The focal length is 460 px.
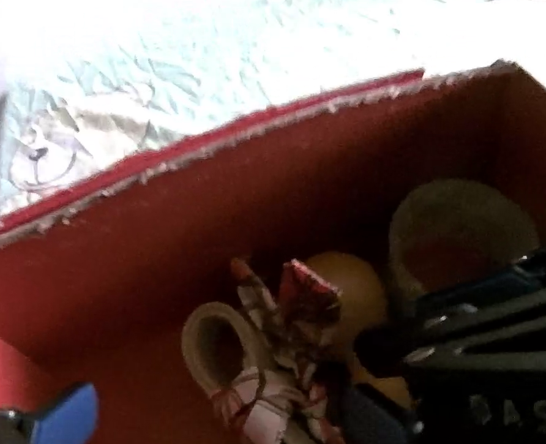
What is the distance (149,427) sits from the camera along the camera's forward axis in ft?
0.686

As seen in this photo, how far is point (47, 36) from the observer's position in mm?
441

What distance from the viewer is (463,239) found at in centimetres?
22.1

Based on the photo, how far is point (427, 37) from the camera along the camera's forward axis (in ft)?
1.474

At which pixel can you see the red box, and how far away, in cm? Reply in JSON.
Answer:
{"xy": [101, 263], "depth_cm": 19.0}

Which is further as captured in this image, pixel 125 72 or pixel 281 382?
pixel 125 72

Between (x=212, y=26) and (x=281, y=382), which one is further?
(x=212, y=26)

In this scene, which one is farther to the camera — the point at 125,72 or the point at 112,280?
the point at 125,72

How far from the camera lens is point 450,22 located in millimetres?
462

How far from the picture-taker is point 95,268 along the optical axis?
0.190m

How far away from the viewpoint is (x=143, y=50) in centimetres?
47.5

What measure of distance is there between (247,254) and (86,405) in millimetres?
122

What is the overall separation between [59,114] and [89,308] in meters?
0.278

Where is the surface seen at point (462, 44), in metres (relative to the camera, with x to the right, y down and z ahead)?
(0.206, -0.194, 0.435)

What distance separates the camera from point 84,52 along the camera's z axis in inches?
19.11

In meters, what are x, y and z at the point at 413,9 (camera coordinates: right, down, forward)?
(0.172, -0.257, 0.487)

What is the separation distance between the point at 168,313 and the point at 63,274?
6.8cm

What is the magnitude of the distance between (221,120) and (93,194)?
0.755 feet
